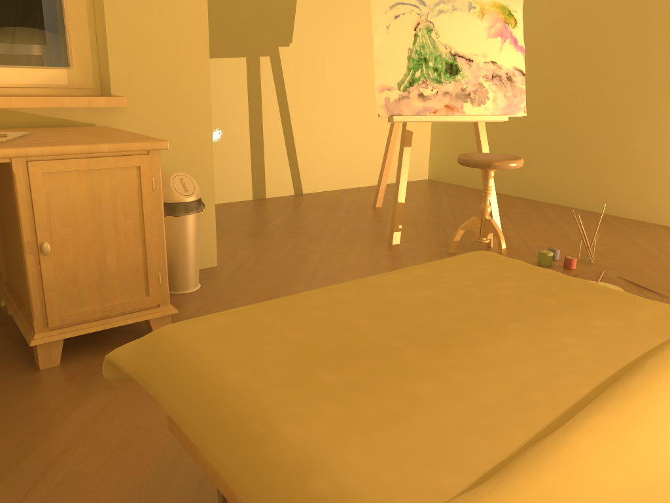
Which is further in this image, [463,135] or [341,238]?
[463,135]

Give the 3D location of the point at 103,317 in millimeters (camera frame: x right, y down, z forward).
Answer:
(-792, 227, 1981)

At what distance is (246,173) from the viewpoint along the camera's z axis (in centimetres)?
454

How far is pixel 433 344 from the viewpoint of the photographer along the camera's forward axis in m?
1.16

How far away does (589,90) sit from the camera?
4.35 meters

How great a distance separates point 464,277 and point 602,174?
10.9 feet

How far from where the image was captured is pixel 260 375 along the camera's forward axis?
3.36 ft

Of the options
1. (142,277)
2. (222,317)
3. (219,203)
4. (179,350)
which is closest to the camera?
(179,350)

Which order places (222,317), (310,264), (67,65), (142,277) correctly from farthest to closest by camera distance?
(310,264)
(67,65)
(142,277)
(222,317)

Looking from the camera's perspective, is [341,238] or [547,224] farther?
[547,224]

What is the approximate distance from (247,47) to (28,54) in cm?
213

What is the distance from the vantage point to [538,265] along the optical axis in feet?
10.2

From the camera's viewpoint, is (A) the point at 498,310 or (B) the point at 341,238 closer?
(A) the point at 498,310

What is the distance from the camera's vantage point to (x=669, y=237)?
3752 mm

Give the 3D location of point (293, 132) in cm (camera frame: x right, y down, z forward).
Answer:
(-34, -96, 471)

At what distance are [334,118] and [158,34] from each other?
253 centimetres

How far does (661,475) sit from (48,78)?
253 cm

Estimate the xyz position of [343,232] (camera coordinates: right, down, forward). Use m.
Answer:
(0.06, -0.12, 3.68)

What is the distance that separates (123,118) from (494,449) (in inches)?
87.3

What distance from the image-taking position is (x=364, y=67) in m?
4.99

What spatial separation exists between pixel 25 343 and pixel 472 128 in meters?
4.22

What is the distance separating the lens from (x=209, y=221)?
9.48ft

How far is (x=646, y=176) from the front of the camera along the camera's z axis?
4122 mm
